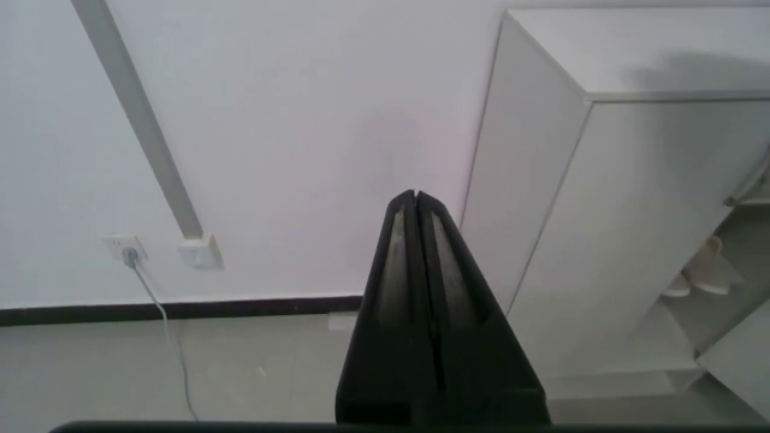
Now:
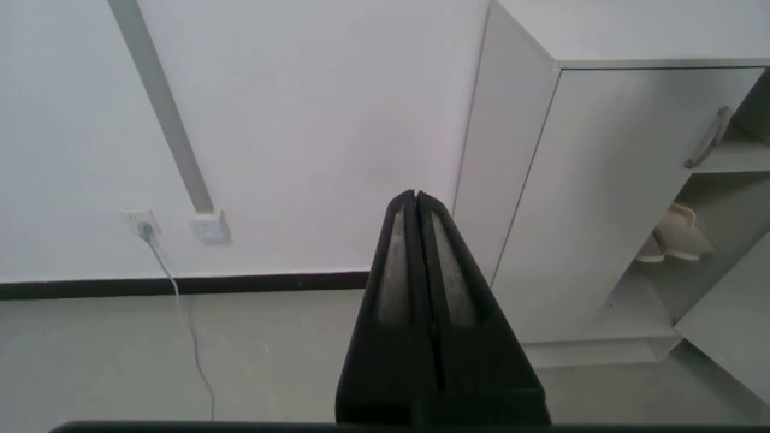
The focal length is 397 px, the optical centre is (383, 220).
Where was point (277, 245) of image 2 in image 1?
[271, 270]
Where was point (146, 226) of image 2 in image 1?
[131, 252]
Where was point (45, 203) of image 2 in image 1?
[20, 228]
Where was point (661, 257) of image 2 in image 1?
[686, 291]
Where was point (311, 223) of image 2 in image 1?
[307, 247]
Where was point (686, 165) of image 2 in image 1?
[726, 202]
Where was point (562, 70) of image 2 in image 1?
[593, 103]
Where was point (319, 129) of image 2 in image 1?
[315, 151]
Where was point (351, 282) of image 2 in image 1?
[351, 305]
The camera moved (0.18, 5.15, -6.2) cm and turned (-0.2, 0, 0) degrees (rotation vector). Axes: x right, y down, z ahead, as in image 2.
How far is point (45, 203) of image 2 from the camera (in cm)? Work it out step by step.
In image 1: (20, 228)
Lens distortion: small
With the camera's turn undone = (20, 228) rotated by (0.2, 0, 0) degrees = (20, 227)
Disparity in x = 20 - 45 = -25 px
Pixels from centre = 20 - 383 = -363 px
Depth = (focal length * move right - pixels from centre * move ahead) / disparity = (397 * 0.18 - (-363) * (-6.2)) / (-25) = (71.46 - 2250.6) / (-25) = -2179.14 / (-25) = 87.2 cm
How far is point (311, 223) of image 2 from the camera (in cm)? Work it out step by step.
In image 1: (307, 247)
Lens distortion: small
With the camera's turn undone = (307, 247) rotated by (0.2, 0, 0) degrees = (307, 246)
Disparity in y = 246 - 223 = 23 px
Pixels from centre = 246 - 220 = 26 px
Depth = (focal length * move down - pixels from centre * move ahead) / disparity = (397 * 5.15 - 26 * (-6.2)) / 23 = (2044.55 - (-161.2)) / 23 = 2205.75 / 23 = 95.9 cm
